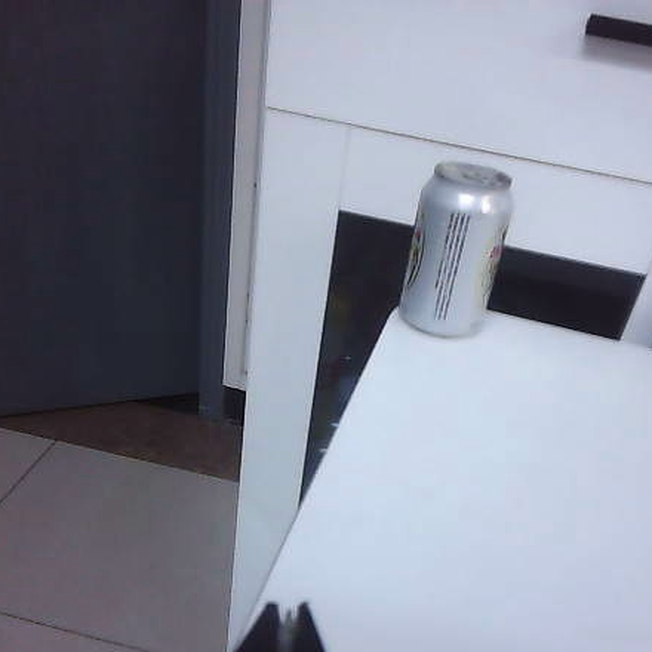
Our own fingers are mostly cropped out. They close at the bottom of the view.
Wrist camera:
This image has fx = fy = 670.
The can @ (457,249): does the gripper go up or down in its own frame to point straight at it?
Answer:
down
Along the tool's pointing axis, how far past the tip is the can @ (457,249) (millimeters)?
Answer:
373
